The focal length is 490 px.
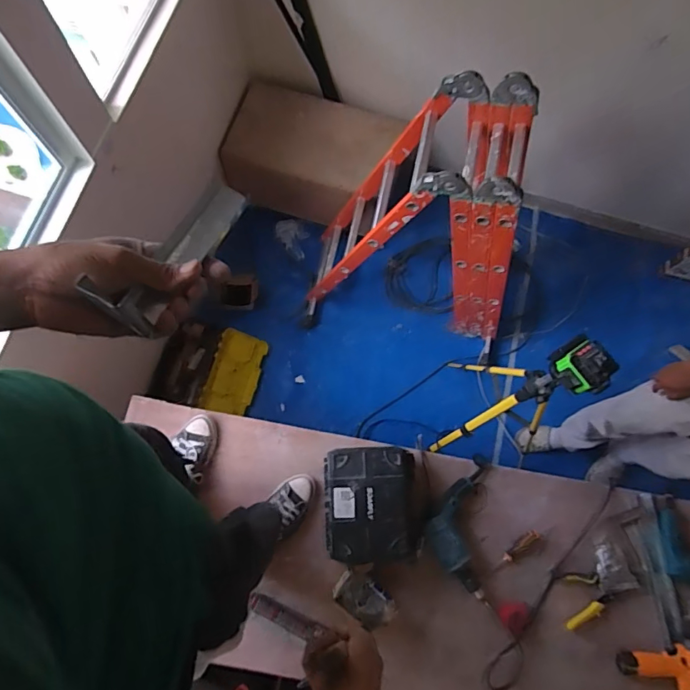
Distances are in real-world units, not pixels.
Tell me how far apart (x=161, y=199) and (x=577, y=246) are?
5.710 feet

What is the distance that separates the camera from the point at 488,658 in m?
1.20

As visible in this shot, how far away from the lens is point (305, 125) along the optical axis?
201.9 cm

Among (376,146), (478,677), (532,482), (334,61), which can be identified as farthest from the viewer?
(376,146)

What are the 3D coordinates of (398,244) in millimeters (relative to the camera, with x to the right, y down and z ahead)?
(242, -451, 2212)

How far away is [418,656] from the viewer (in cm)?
123.3

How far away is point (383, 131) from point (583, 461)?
5.143 feet

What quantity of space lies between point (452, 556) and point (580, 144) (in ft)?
5.36

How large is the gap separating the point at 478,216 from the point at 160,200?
0.93m

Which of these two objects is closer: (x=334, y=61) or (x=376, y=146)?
(x=334, y=61)

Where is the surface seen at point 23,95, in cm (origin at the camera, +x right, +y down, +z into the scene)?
(-67.2, -52.1, 102.8)

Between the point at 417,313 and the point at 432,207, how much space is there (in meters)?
0.46

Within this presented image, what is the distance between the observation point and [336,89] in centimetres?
192.3

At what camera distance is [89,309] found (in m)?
0.40

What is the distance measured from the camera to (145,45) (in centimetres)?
127.8

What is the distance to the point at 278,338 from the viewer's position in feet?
6.96

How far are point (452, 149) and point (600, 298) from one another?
1.21 m

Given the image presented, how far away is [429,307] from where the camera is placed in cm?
215.7

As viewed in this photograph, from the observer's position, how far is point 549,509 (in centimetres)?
131.4

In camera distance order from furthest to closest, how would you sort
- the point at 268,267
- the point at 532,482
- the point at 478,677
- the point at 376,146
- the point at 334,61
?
the point at 268,267
the point at 376,146
the point at 334,61
the point at 532,482
the point at 478,677

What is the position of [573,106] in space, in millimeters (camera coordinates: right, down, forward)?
(845, -879, 1817)

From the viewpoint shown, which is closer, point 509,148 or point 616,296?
point 509,148

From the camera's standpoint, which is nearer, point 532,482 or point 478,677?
point 478,677
